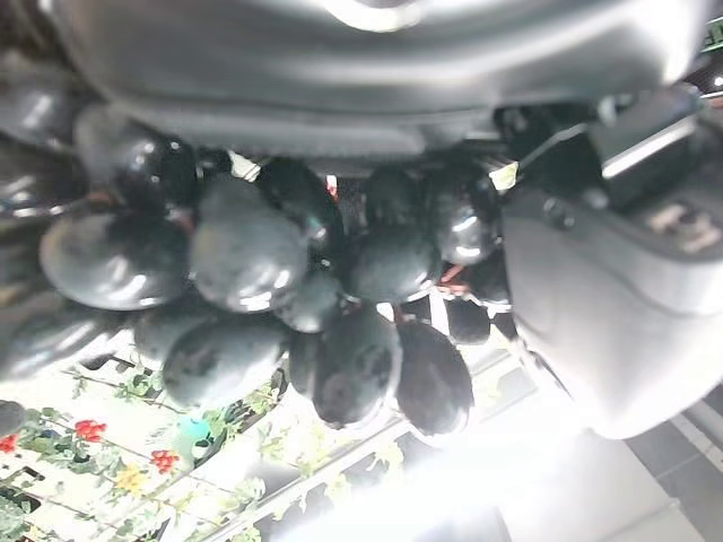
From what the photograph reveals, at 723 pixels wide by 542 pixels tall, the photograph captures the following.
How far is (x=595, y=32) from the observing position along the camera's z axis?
1.76 inches

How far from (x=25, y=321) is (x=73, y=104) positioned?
0.152ft

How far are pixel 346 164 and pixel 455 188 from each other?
27 mm

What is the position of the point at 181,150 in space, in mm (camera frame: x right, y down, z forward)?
(-41, -27, 71)

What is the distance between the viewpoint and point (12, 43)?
61 mm

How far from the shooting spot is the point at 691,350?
6.0 cm

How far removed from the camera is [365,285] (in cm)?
8.9

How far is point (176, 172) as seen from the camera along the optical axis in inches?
2.87

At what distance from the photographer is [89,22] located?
0.046 meters

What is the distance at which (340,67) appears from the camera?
0.050m

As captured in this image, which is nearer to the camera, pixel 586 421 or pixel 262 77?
pixel 262 77

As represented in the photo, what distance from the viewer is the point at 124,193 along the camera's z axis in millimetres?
72

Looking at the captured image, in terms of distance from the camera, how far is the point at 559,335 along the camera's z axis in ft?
0.257

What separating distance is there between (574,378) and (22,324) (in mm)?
122

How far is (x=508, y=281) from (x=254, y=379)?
0.228 ft

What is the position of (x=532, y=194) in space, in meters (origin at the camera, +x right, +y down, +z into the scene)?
(0.030, -0.017, 0.068)

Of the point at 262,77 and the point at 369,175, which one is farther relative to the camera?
the point at 369,175

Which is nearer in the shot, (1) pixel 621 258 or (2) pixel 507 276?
(1) pixel 621 258

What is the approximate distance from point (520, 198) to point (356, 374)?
54 mm

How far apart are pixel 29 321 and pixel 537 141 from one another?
0.110 m

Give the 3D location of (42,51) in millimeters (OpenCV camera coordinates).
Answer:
(-63, -43, 63)
